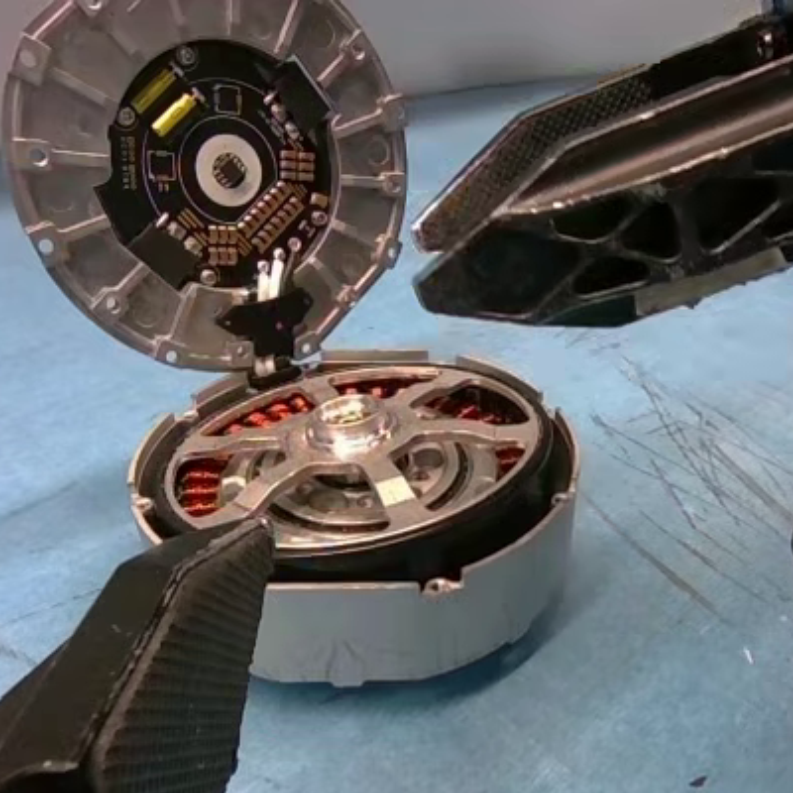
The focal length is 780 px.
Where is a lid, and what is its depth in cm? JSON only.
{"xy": [203, 149], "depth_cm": 17.4}
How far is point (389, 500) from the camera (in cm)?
15.1
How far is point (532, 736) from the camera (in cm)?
15.0
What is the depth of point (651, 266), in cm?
11.4
